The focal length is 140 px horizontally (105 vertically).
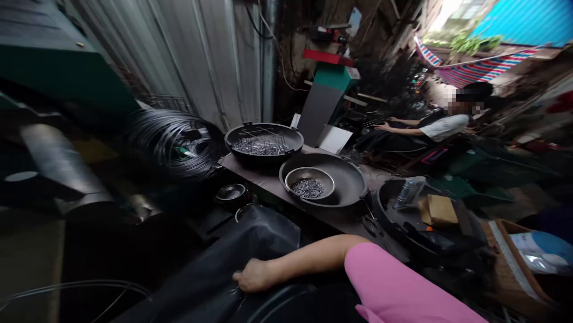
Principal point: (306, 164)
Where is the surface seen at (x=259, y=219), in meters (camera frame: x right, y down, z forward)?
(-0.156, 0.244, 0.475)

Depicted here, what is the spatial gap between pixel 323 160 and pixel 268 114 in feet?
3.94

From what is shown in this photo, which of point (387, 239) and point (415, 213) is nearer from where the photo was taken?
point (387, 239)

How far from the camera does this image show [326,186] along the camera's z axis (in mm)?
670

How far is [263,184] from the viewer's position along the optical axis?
2.188ft

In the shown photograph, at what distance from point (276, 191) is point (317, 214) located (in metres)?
0.22

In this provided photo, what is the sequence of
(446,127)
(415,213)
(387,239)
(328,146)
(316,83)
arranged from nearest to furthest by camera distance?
(387,239) → (415,213) → (446,127) → (316,83) → (328,146)

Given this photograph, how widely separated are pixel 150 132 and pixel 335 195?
2.141ft

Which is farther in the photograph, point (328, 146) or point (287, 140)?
point (328, 146)

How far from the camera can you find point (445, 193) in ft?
2.23

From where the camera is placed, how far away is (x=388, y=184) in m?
0.68

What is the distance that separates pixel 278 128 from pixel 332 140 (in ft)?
3.19

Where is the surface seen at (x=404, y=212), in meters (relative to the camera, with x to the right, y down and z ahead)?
(0.470, 0.304, 0.676)

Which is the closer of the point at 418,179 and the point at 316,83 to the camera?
the point at 418,179

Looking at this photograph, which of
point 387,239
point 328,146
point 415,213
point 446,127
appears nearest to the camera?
point 387,239

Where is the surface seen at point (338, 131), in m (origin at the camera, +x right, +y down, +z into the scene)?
(0.381, -0.507, 1.663)

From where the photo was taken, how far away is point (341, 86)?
1.31m

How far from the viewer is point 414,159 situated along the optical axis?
159.6 centimetres

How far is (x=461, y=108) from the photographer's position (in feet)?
3.92

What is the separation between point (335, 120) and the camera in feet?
5.87

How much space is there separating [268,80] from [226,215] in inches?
60.43

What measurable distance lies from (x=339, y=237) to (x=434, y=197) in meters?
0.61

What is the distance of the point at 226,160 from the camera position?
76.9 centimetres
